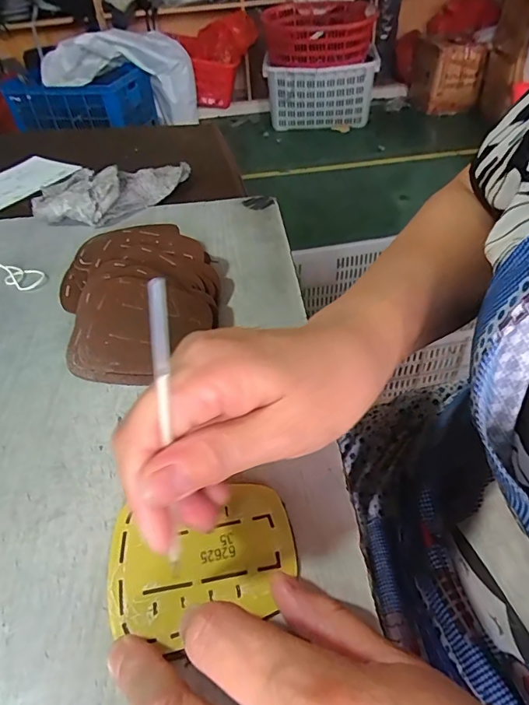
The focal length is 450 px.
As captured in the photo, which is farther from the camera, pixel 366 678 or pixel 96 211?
pixel 96 211

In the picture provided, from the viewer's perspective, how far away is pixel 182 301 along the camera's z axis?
31.6cm

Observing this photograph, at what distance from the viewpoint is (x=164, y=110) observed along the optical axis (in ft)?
8.228

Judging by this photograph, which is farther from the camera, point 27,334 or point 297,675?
point 27,334

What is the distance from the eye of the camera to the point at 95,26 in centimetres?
204.4

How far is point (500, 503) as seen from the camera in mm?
245

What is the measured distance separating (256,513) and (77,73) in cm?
246.6

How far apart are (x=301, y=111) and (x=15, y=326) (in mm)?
2629

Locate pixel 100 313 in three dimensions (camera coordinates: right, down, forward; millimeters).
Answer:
(-111, -27, 307)

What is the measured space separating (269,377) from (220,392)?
0.020m

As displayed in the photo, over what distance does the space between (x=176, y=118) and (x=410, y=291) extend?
9.116 feet

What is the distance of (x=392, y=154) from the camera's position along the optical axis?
2.462 metres

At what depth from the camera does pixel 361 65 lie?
2336 millimetres

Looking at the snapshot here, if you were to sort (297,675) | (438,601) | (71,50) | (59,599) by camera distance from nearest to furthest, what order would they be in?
(297,675) < (59,599) < (438,601) < (71,50)

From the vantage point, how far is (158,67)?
2325 mm

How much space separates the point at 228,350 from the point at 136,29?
8.724ft

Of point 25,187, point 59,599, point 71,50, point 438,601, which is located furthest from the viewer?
point 71,50

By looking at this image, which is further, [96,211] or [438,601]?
[96,211]

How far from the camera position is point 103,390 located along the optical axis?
0.288m

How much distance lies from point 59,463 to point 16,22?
2.555 meters

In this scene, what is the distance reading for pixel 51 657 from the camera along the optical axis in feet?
0.606

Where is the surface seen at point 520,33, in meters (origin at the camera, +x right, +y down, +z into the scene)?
(1.182, -1.468, 2.081)

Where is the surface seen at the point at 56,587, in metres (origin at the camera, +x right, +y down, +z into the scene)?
(-0.094, 0.106, 0.204)
